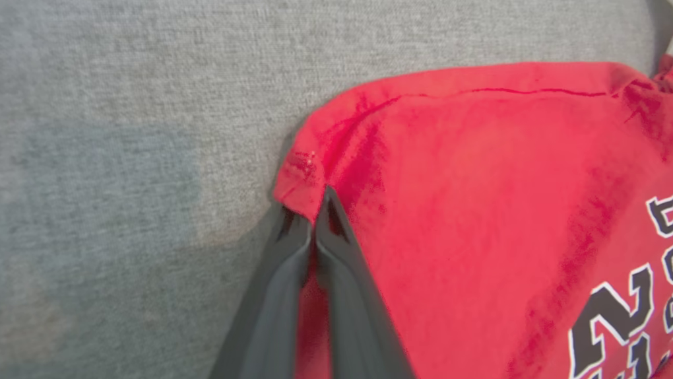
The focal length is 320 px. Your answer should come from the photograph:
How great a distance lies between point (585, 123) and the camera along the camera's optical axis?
159 mm

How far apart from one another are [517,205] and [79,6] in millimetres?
164

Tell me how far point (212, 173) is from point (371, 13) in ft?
0.24

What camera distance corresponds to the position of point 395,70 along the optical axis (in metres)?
0.11

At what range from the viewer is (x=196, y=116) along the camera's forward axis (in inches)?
3.27

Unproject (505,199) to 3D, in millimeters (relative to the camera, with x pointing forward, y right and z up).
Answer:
(138, 69, -4)

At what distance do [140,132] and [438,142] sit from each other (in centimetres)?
9.7

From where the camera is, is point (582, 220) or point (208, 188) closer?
point (208, 188)

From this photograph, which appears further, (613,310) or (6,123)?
(613,310)

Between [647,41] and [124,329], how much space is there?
11.39 inches

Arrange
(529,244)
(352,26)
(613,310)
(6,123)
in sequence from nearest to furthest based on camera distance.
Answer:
(6,123) → (352,26) → (529,244) → (613,310)

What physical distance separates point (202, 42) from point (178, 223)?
5.0 centimetres

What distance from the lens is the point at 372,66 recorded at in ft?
0.35

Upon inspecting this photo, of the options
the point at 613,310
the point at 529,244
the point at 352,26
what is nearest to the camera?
the point at 352,26

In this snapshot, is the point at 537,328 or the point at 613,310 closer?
the point at 537,328

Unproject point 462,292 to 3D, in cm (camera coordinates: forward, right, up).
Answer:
(12.9, 4.8, -3.9)

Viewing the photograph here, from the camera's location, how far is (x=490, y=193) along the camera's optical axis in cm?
13.4

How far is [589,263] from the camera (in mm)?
163

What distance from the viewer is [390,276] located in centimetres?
11.4

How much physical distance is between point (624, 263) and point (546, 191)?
77 millimetres

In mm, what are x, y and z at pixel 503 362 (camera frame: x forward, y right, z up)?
(141, 69, -72)

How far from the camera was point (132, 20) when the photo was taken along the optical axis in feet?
0.25

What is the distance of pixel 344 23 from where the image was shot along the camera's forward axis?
0.335ft
